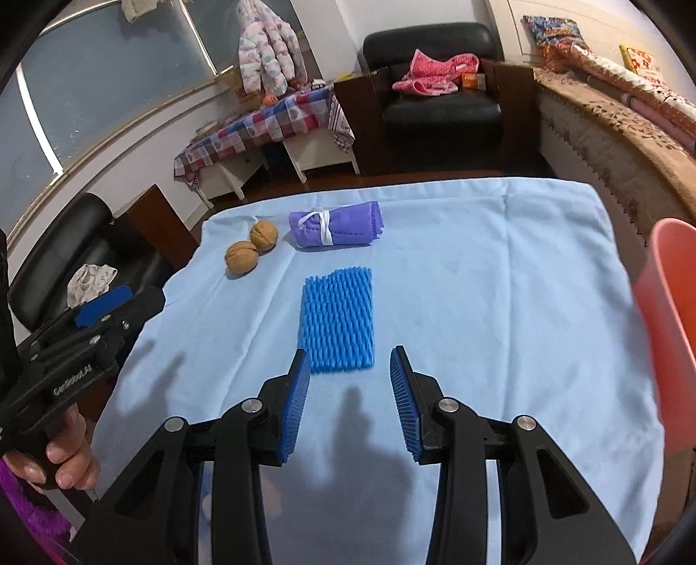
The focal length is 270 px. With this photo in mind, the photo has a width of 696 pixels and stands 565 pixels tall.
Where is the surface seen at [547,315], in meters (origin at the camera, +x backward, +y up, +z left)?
(-0.153, -0.021, -0.142)

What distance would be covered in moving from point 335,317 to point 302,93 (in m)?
1.437

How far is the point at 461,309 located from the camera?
182 millimetres

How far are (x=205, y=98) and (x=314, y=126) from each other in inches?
51.46

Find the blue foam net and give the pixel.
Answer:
[339, 319]

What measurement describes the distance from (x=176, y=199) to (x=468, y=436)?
2.143m

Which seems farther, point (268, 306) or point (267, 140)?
point (267, 140)

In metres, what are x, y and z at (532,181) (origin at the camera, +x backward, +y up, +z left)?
(-0.219, 0.111, -0.194)

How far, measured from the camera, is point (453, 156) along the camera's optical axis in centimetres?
109.3

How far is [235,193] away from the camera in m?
1.852

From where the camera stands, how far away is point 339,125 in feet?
3.701

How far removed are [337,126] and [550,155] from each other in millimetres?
1007

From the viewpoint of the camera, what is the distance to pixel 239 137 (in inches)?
51.64

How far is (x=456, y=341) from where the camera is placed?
168 millimetres

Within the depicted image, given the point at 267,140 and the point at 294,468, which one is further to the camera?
the point at 267,140

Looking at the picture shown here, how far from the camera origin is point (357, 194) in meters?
0.293

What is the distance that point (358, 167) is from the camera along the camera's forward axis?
133.9cm

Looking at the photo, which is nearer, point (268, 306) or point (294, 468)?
point (294, 468)
